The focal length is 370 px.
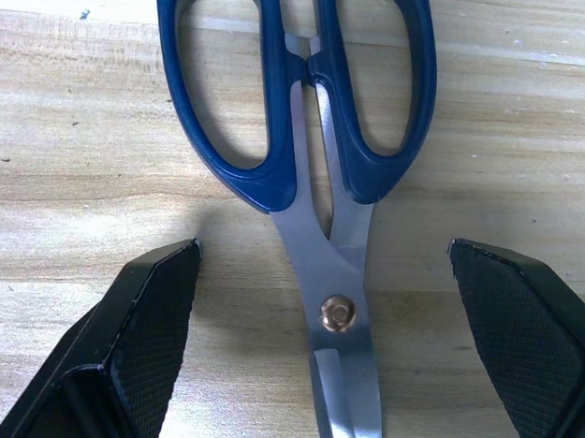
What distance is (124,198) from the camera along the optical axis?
0.360 feet

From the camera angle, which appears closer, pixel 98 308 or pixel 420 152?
pixel 98 308

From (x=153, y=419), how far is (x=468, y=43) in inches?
5.91

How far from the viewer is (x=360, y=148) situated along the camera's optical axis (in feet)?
0.353

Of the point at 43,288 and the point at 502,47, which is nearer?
the point at 43,288

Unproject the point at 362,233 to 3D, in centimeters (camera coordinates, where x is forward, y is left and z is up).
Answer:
(10.6, -2.0, -0.4)

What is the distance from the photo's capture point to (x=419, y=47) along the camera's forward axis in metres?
0.118

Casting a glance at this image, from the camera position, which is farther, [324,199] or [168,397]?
[324,199]

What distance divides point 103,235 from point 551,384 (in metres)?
0.113

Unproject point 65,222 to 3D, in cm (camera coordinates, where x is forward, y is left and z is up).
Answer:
(10.6, 6.6, -0.1)

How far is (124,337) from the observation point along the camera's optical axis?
62mm

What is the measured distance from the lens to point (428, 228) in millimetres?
118

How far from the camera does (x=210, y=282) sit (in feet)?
0.352

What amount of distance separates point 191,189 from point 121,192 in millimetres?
21

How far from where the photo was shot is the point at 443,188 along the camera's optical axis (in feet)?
0.399

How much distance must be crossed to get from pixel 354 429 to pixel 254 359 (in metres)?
0.033

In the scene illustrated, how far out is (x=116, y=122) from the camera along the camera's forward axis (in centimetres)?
11.3
